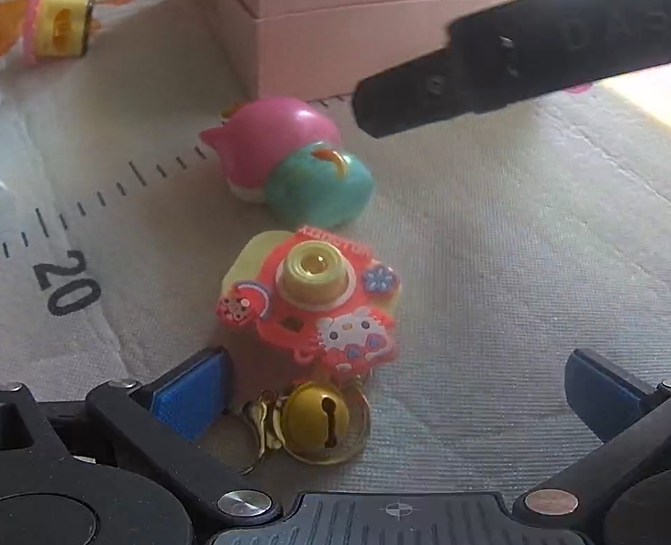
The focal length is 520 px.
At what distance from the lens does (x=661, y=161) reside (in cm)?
24.9

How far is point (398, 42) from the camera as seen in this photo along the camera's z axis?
0.251 metres

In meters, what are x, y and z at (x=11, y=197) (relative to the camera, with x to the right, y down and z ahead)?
(-0.130, -0.026, 0.177)

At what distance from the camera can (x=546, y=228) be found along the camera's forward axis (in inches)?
8.34

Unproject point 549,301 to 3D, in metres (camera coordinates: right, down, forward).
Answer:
(0.081, 0.012, 0.187)

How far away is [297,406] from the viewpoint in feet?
0.434

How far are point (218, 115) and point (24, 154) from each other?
0.106m

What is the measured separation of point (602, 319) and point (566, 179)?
0.083 m

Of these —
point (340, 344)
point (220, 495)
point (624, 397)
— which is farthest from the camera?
point (340, 344)

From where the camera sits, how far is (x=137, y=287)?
184 mm

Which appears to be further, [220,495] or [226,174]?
[226,174]

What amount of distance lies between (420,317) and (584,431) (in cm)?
7.0

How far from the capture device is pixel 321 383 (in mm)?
136

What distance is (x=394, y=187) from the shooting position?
0.224 m

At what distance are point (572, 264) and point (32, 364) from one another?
0.692 ft

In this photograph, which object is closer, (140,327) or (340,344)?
(340,344)

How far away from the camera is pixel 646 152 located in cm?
25.3

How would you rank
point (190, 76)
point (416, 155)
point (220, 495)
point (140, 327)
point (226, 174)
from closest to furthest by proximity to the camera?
1. point (220, 495)
2. point (140, 327)
3. point (226, 174)
4. point (416, 155)
5. point (190, 76)

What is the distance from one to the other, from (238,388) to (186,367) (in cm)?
2.5

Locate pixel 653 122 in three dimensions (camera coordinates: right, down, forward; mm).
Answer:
(200, -93, 276)

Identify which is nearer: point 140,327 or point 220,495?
point 220,495

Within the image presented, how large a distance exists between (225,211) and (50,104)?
0.146 m

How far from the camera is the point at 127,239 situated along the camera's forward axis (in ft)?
0.650
